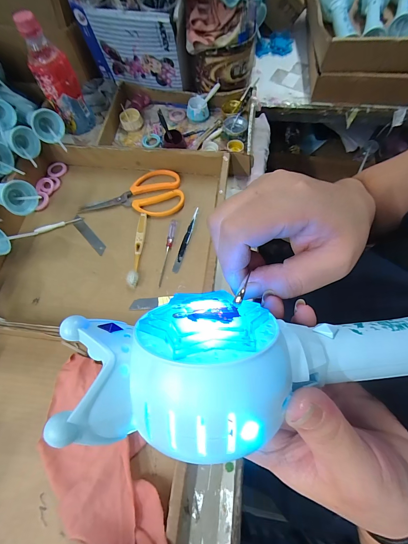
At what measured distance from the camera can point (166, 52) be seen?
478 millimetres

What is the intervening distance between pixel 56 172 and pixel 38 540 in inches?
21.86

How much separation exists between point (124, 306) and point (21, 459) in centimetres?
22.5

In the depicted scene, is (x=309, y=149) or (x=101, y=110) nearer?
(x=101, y=110)

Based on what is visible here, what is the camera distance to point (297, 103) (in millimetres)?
586

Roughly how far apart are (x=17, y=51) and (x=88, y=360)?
61.1 centimetres

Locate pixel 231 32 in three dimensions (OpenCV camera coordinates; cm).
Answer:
(5.0, -43.0, 47.0)

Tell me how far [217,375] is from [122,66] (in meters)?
0.64

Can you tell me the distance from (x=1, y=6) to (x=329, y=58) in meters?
0.60

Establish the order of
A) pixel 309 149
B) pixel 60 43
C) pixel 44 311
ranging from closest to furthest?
1. pixel 44 311
2. pixel 60 43
3. pixel 309 149

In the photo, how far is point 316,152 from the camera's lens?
87.4cm

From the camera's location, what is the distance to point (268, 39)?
25.80 inches

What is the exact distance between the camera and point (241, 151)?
0.52 metres

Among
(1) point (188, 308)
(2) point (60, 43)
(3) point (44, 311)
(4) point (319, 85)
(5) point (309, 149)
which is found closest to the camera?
(1) point (188, 308)

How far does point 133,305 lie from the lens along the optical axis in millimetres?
400

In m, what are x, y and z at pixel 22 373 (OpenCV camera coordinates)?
(-0.258, 0.145, 0.368)

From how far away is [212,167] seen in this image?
48.4cm

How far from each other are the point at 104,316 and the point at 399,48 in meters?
0.73

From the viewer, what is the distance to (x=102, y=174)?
0.52 metres

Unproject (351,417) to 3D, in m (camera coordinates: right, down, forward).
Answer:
(0.084, 0.083, 0.146)

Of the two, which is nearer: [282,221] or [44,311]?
[282,221]

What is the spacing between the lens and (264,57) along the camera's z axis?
2.142 ft

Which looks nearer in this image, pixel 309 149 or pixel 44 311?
pixel 44 311
